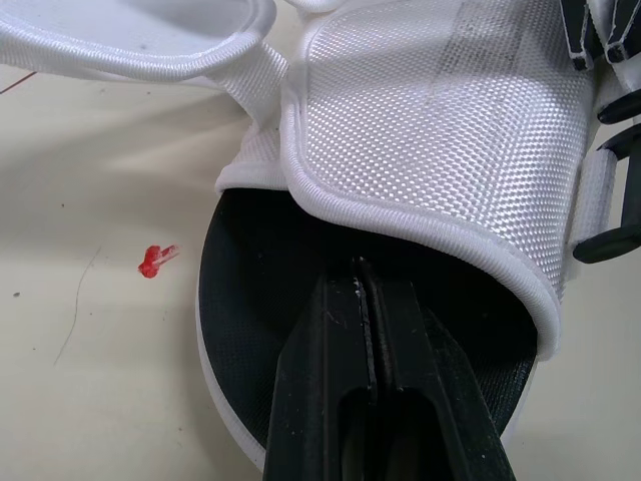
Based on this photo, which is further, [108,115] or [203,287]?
[108,115]

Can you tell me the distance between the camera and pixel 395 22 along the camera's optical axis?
114mm

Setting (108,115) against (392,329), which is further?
(108,115)

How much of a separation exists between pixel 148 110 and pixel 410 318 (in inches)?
5.94

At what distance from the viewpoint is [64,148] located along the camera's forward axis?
6.05 inches

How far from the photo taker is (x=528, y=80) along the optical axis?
3.76 inches

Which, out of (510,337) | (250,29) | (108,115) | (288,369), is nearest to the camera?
(288,369)

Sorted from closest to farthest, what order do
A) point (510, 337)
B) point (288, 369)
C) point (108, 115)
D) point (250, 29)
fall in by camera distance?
1. point (288, 369)
2. point (510, 337)
3. point (250, 29)
4. point (108, 115)

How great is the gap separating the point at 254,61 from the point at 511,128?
7.6 centimetres

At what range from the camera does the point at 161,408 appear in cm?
9.8

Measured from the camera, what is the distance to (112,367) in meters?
0.10

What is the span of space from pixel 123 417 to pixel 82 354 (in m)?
0.02

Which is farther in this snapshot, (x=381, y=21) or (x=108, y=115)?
(x=108, y=115)

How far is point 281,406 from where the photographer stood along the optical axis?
5.7cm

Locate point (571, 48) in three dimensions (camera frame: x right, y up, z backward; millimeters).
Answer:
(61, 47, -96)

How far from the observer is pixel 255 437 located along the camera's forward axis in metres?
0.08

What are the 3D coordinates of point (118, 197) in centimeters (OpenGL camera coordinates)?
(-7.2, 1.4, -14.0)

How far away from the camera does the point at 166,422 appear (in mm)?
96

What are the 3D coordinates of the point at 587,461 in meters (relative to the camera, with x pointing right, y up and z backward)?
(0.059, -0.050, -0.087)

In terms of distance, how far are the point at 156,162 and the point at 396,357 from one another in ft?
0.41

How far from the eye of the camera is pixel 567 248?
0.269 feet

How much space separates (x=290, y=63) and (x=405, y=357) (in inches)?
3.69
